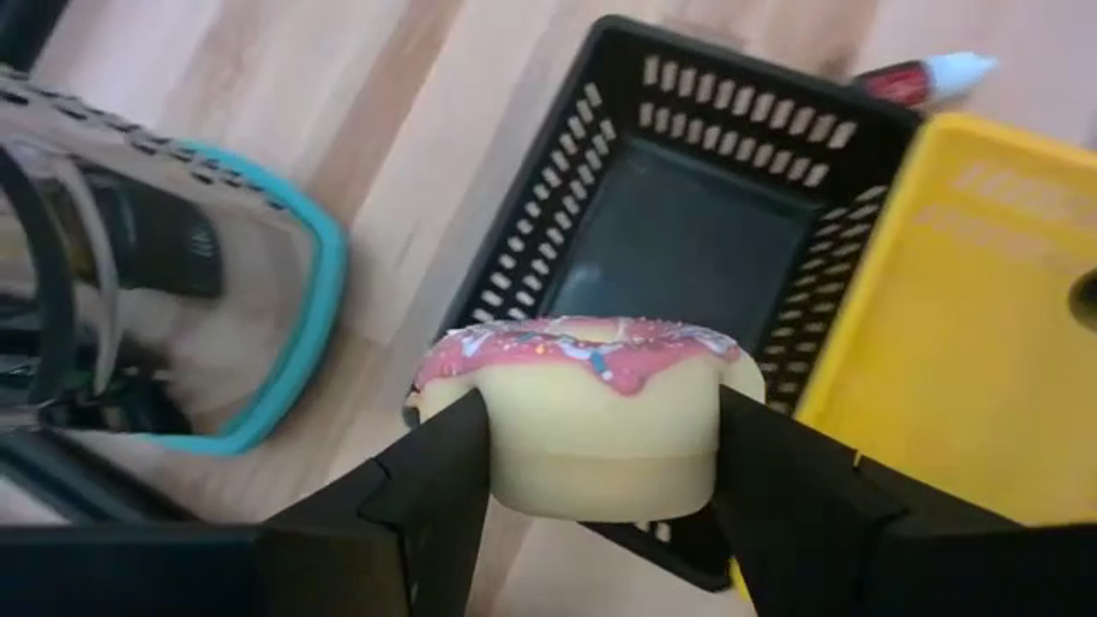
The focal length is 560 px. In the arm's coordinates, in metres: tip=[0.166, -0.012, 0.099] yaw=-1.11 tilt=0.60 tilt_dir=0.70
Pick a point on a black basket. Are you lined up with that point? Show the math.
Black basket: at (688, 257)
Where the gripper would land if lowered vertically: (603, 410)
Error right in the image ~ 0.027 m
Error up in the image ~ 0.068 m
Image right, in the arm's axes = (cos(yaw), sin(yaw)) = (cos(-1.11), sin(-1.11)) = (0.445, -0.896)
Image up, in the arm's axes = (-sin(yaw), cos(yaw)) = (0.896, 0.445)
Move = error right * image right + error up * image up = 0.027 * (0.445, -0.896) + 0.068 * (0.896, 0.445) = (0.073, 0.006) m
Goal = tip + move = (0.166, -0.012) + (0.073, 0.006) = (0.239, -0.006) m
Distance to move = sqrt(0.073**2 + 0.006**2) = 0.073 m
Lined up (within 0.02 m)? 0.073 >= 0.02, so no
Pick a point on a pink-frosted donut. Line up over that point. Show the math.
Pink-frosted donut: at (590, 412)
Where the gripper would land if lowered vertically: (603, 410)
Error right in the image ~ -0.001 m
Error up in the image ~ -0.002 m
Image right, in the arm's axes = (cos(yaw), sin(yaw)) = (cos(-1.11), sin(-1.11)) = (0.445, -0.896)
Image up, in the arm's axes = (-sin(yaw), cos(yaw)) = (0.896, 0.445)
Move = error right * image right + error up * image up = -0.001 * (0.445, -0.896) + (-0.002) * (0.896, 0.445) = (-0.002, 0.000) m
Goal = tip + move = (0.166, -0.012) + (-0.002, 0.000) = (0.164, -0.012) m
Distance to move = sqrt((-0.002)**2 + 0.000**2) = 0.002 m
Lined up before the move (within 0.02 m)? 0.002 < 0.02, so yes
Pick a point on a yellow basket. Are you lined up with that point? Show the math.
Yellow basket: at (977, 326)
Where the gripper would land if lowered vertically: (603, 410)
Error right in the image ~ 0.132 m
Error up in the image ~ 0.035 m
Image right, in the arm's axes = (cos(yaw), sin(yaw)) = (cos(-1.11), sin(-1.11)) = (0.445, -0.896)
Image up, in the arm's axes = (-sin(yaw), cos(yaw)) = (0.896, 0.445)
Move = error right * image right + error up * image up = 0.132 * (0.445, -0.896) + 0.035 * (0.896, 0.445) = (0.090, -0.103) m
Goal = tip + move = (0.166, -0.012) + (0.090, -0.103) = (0.256, -0.115) m
Distance to move = sqrt(0.090**2 + (-0.103)**2) = 0.137 m
Lined up (within 0.02 m)? 0.137 >= 0.02, so no
